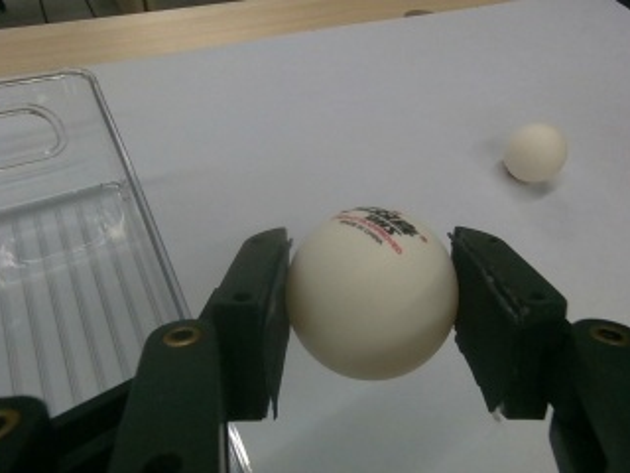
What's the range from the camera to the ball at pixel column 371, row 294 in cm?
Answer:
about 7.3 centimetres
Can you tell how far point column 103, row 150 is from the camera in cm?
Answer:
about 26.6 centimetres
depth of point column 95, row 223
(Unit: cm)
Answer:
about 23.6 centimetres
How far off is the ball at pixel column 371, row 294 from point column 396, row 30 in cm?
Answer:
about 38.3 centimetres
Depth of point column 274, row 255 from the viewer in cm?
Answer:
about 8.8 centimetres
Distance, point column 103, row 150 to point column 327, row 34 in cm?
Answer:
about 21.6 centimetres
Let me know the depth of point column 327, row 34. (Unit: cm)
Answer:
about 37.2 centimetres
